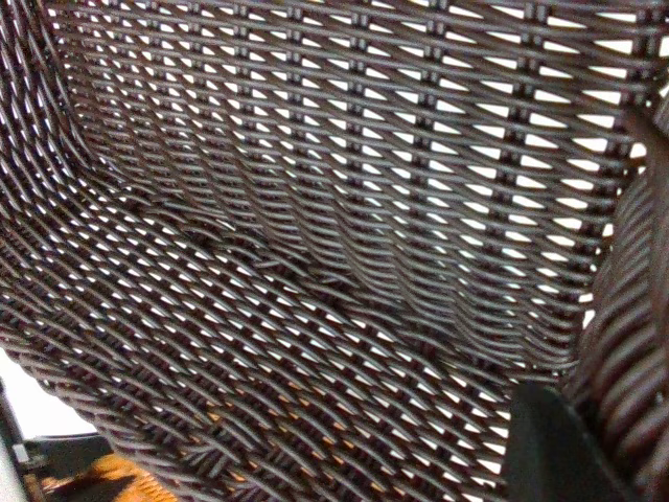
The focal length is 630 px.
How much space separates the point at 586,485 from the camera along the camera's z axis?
8.8 centimetres

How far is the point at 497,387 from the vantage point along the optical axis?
26.2 centimetres

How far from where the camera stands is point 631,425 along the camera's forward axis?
3.96 inches

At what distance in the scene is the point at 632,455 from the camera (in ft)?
0.314

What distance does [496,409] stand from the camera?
0.254 meters

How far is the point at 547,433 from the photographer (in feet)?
0.337

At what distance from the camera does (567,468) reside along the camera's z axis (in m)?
0.093

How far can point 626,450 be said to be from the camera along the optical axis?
0.319ft

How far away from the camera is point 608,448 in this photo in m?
0.099
